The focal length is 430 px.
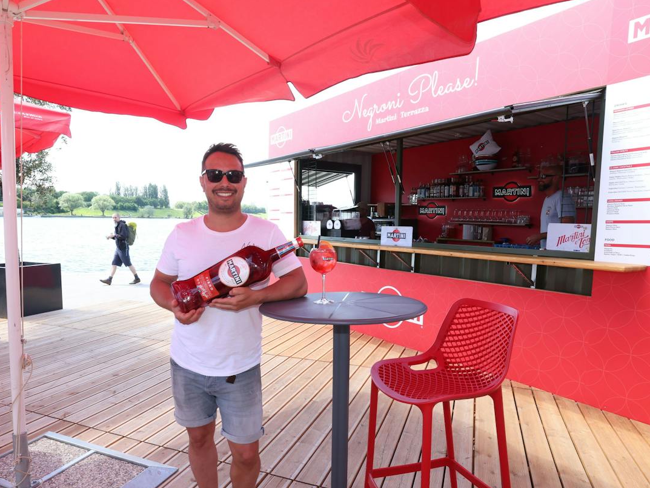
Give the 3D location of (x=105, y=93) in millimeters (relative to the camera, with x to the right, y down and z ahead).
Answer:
(-1447, -983, 2821)

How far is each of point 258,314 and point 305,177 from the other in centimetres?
656

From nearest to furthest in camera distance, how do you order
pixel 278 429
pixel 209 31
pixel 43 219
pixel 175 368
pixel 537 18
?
pixel 175 368 < pixel 209 31 < pixel 278 429 < pixel 537 18 < pixel 43 219

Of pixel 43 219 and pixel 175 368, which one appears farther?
pixel 43 219

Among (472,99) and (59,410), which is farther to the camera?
(472,99)

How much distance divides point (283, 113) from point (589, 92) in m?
5.87

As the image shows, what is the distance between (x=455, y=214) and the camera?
7688 millimetres

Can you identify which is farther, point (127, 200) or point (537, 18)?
point (127, 200)

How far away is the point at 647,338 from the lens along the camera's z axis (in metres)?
3.29

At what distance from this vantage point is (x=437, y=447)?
9.07 ft

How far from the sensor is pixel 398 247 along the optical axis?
5049mm

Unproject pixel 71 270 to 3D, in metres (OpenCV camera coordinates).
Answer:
(-10.56, 1.13, 17.25)

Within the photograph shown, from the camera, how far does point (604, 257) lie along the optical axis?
3607 millimetres

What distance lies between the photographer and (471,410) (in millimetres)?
3352

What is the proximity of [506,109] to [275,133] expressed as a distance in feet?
18.4

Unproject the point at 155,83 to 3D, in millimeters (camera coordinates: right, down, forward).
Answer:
(-1120, -1044, 2842)

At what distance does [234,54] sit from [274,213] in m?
6.49

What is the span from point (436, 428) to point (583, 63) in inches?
126

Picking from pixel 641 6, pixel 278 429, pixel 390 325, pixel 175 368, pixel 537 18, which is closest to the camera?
pixel 175 368

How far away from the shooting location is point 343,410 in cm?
173

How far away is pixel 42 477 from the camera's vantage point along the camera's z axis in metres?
2.16

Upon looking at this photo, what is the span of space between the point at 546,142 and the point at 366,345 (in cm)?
404

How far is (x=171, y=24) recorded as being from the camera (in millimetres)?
2065
